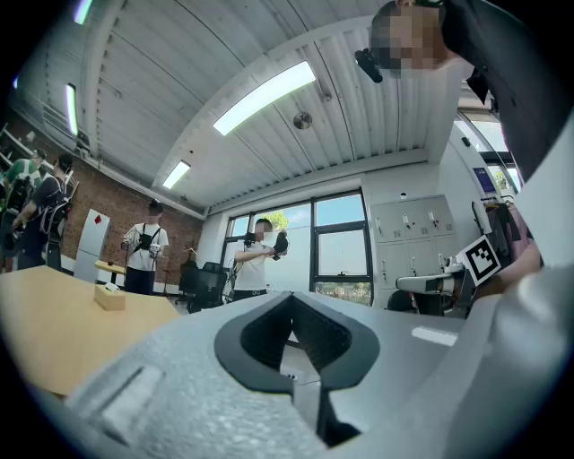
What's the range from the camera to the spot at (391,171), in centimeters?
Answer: 180.2
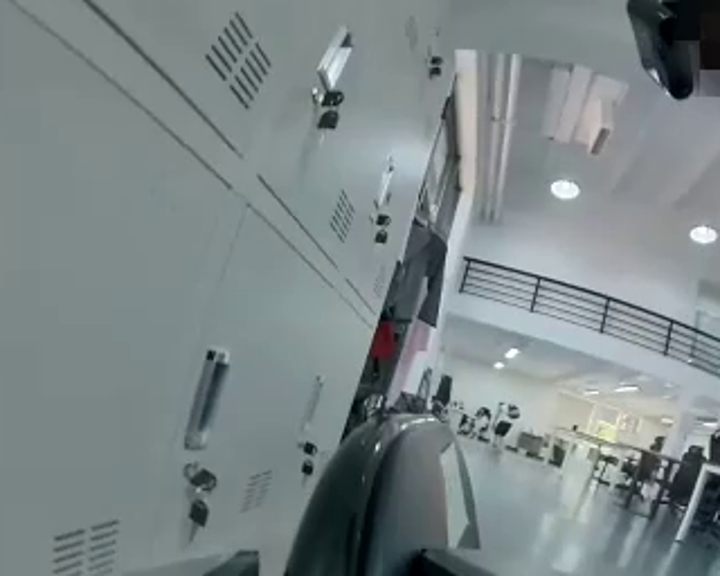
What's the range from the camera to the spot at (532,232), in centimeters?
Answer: 704.3
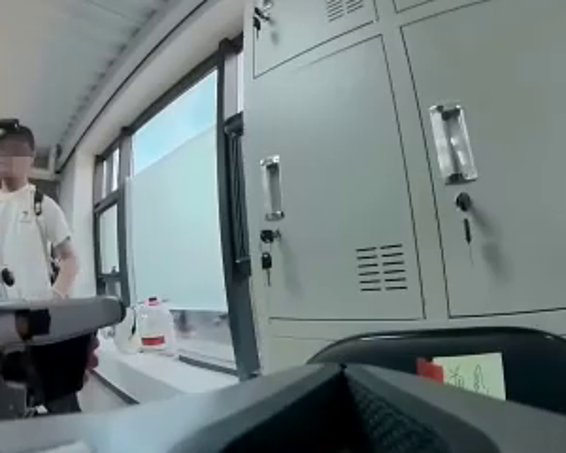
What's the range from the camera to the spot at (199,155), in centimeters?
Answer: 200.2
